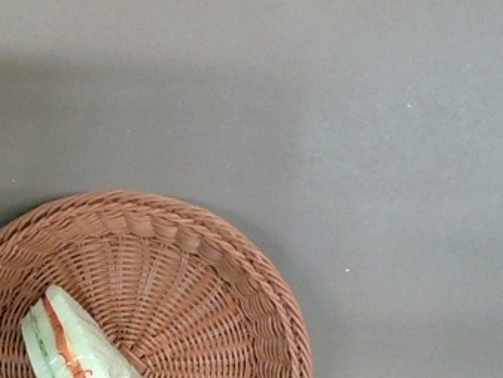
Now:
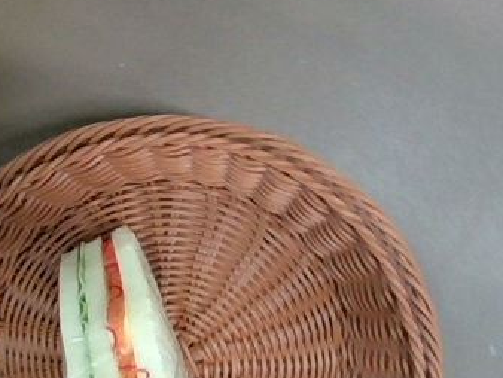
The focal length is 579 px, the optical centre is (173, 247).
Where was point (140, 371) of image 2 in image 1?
[86, 371]
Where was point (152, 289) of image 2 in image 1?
[82, 318]
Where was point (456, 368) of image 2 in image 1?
[327, 292]
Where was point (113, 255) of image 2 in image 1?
[50, 306]
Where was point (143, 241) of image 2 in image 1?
[70, 290]
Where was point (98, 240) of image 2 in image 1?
[40, 300]
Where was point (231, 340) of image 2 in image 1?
[156, 333]
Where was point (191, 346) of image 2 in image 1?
[131, 348]
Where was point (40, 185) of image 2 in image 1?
out of view
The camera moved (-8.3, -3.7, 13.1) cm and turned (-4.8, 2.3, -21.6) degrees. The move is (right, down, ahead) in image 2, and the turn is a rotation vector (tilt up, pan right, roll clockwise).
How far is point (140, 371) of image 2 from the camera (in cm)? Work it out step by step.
Match in image 1: (86, 371)
Lens distortion: small
Corrected for the turn = (86, 371) rotated by (4.8, -2.3, 21.6) degrees = (33, 278)
Shift in x = 33 - 140 = -107 px
Pixels from centre = 33 - 173 = -140 px
Depth = (focal length * move right - pixels from centre * move ahead) / shift = (579 * (-8.3) - (-140) * 13.1) / (-107) = (-4805.7 - (-1834)) / (-107) = -2971.7 / (-107) = 27.8 cm
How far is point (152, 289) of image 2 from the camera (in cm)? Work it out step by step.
Match in image 1: (82, 318)
Lens distortion: small
Corrected for the turn = (82, 318) rotated by (4.8, -2.3, 21.6) degrees = (48, 228)
Shift in x = 48 - 152 = -104 px
Pixels from centre = 48 - 173 = -125 px
Depth = (focal length * move right - pixels from centre * move ahead) / shift = (579 * (-8.3) - (-125) * 13.1) / (-104) = (-4805.7 - (-1637.5)) / (-104) = -3168.2 / (-104) = 30.5 cm
